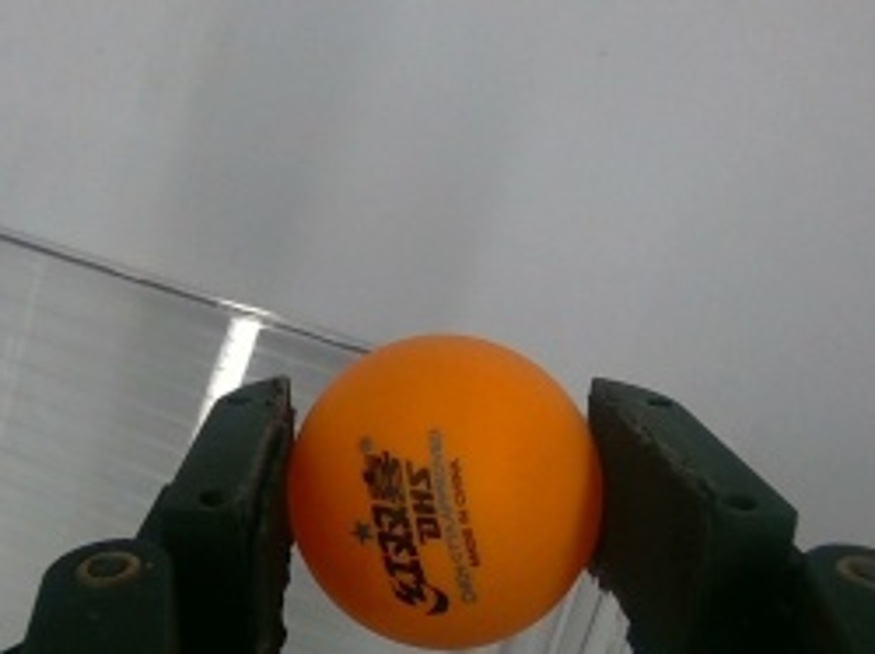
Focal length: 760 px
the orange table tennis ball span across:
3 centimetres.
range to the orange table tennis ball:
8 centimetres.
